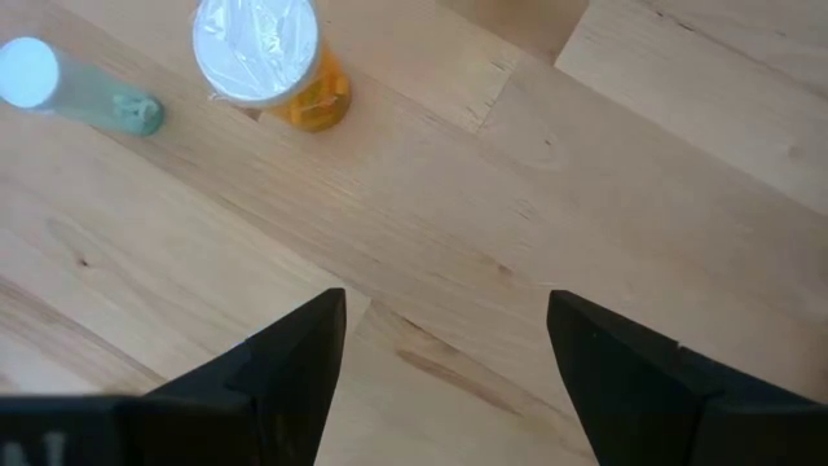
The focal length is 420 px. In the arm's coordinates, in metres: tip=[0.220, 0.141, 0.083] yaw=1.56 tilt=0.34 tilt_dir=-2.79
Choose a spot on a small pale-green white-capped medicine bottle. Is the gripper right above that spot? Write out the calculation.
Small pale-green white-capped medicine bottle: at (49, 84)
Spot straight below the gripper: (458, 262)
Error right in the image ≈ -0.152 m
Error up in the image ≈ 0.071 m
Image right, in the arm's axes = (cos(yaw), sin(yaw)) = (cos(1.56), sin(1.56)) = (0.011, 1.000)
Image up, in the arm's axes = (-sin(yaw), cos(yaw)) = (-1.000, 0.011)
Move = error right * image right + error up * image up = -0.152 * (0.011, 1.000) + 0.071 * (-1.000, 0.011) = (-0.073, -0.151) m
New position = tip + move = (0.220, 0.141) + (-0.073, -0.151) = (0.147, -0.010) m
Length of the move = sqrt((-0.073)^2 + (-0.151)^2) = 0.168 m
Lined up (within 0.02 m)? 0.168 >= 0.02, so no
